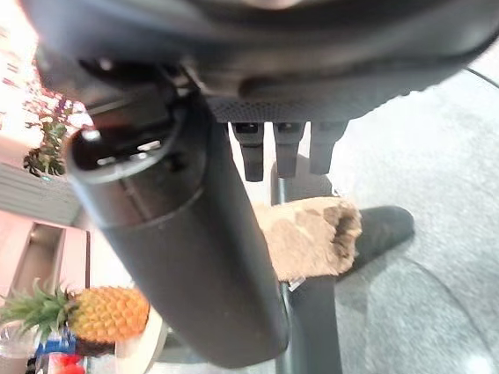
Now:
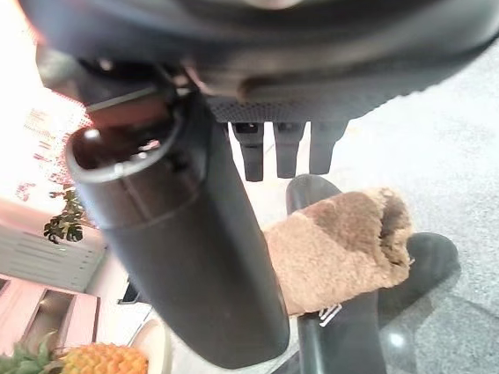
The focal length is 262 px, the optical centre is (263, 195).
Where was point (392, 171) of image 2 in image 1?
[375, 140]
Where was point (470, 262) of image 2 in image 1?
[423, 231]
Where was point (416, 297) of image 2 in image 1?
[376, 255]
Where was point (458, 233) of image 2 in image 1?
[418, 205]
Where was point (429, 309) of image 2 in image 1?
[384, 266]
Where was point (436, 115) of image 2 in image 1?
hidden
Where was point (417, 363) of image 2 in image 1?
[368, 306]
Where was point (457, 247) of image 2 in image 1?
[414, 218]
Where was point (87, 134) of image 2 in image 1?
on the gripper
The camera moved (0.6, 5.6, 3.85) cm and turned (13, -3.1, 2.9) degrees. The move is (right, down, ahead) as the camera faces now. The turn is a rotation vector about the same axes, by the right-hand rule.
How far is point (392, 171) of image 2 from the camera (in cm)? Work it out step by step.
Match in image 1: (375, 140)
Lens distortion: small
Without the rotation = (375, 140) rotated by (-13, 3.1, -2.9) degrees = (388, 194)
Parallax in y = 194 - 171 = 23 px
Pixels from centre = 194 - 195 = -1 px
Depth = (focal length · move down - pixels from centre · move ahead) / parallax = (262 · 5.6 - (-1) · 3.85) / 23 = (1467.2 - (-3.85)) / 23 = 1471.05 / 23 = 64.0 cm
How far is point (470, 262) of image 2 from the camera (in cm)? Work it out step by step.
Match in image 1: (423, 231)
Lens distortion: small
Without the rotation = (423, 231) rotated by (-13, 3.1, -2.9) degrees = (457, 288)
Parallax in y = 288 - 262 = 26 px
Pixels from centre = 288 - 195 = 93 px
Depth = (focal length · move down - pixels from centre · move ahead) / parallax = (262 · 5.6 - 93 · 3.85) / 26 = (1467.2 - 358.05) / 26 = 1109.15 / 26 = 42.7 cm
